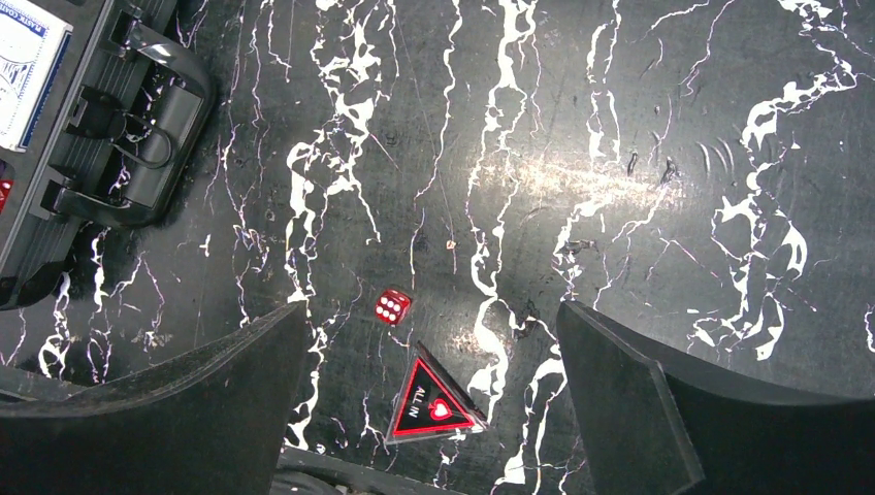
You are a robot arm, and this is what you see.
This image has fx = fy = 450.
Q: Which is closer to the manipulator's fingertips, the stray triangle or the tiny red die at pixel (x=393, y=303)?
A: The tiny red die
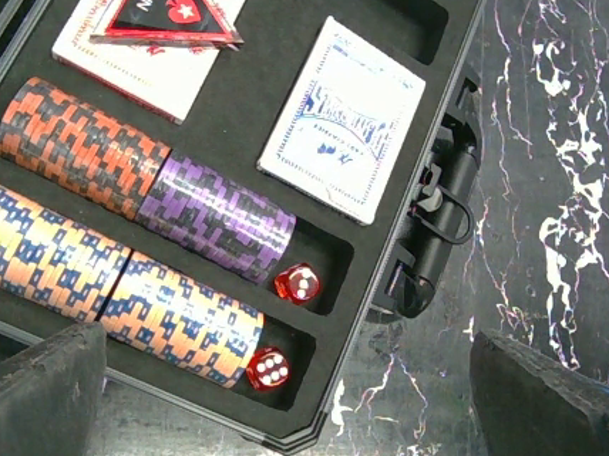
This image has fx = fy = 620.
Q: Which is closer to the manipulator's fingertips, the red triangle or the die at pixel (x=299, y=287)?
A: The die
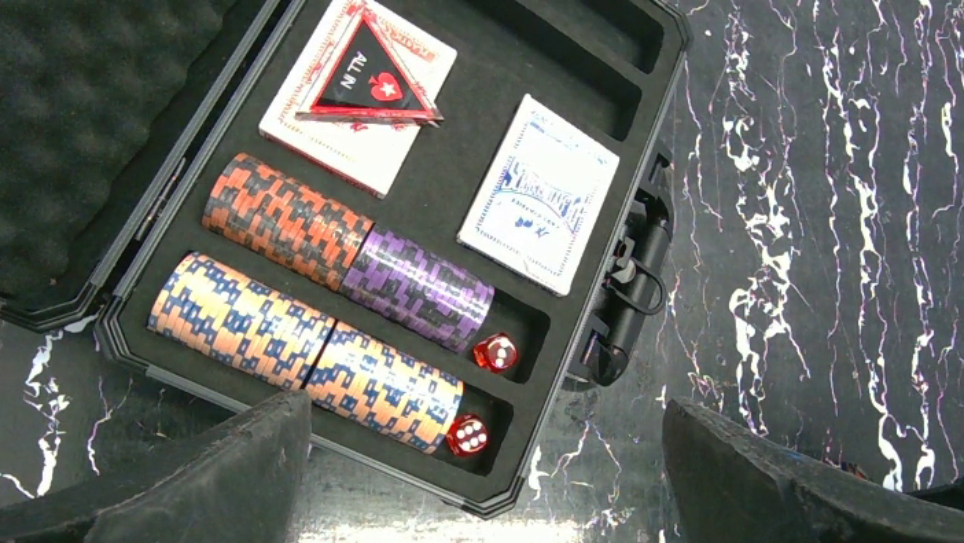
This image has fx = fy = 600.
Q: Which is closer to the manipulator's fingertips, the die at pixel (x=497, y=356) or the red triangle?
A: The die
